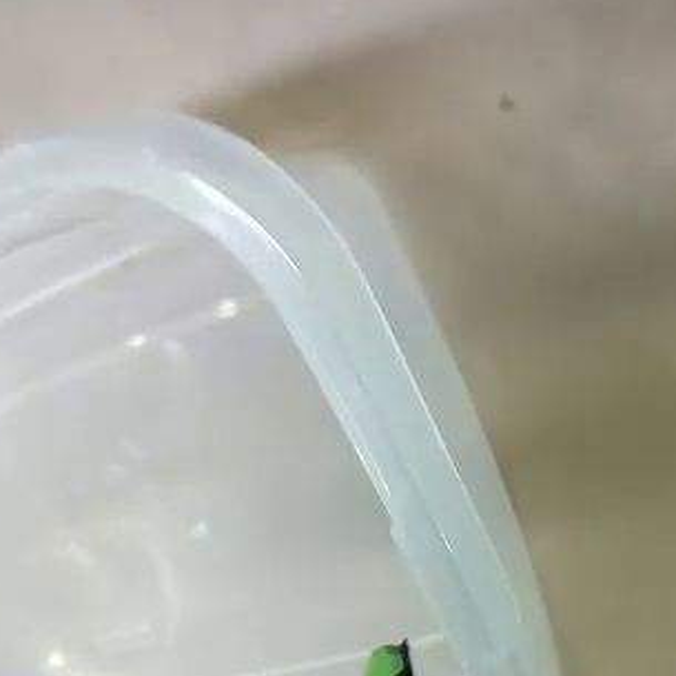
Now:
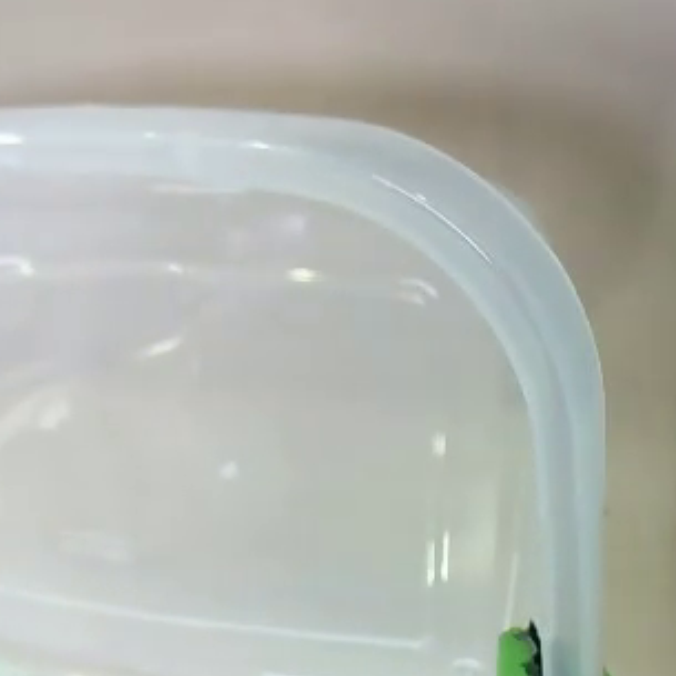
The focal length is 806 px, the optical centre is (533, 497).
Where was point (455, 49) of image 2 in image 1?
out of view
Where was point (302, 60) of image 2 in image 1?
out of view
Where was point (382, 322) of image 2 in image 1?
out of view
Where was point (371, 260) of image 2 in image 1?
out of view
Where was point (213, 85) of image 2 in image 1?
out of view
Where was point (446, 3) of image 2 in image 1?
out of view
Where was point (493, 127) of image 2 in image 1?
out of view
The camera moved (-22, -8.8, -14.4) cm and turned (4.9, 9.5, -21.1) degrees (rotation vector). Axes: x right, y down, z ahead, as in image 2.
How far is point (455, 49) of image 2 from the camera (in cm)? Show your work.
In image 1: out of view, so can't triangulate
Depth ≈ 25.1 cm
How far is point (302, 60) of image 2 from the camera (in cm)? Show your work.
In image 1: out of view, so can't triangulate
Depth ≈ 25.6 cm
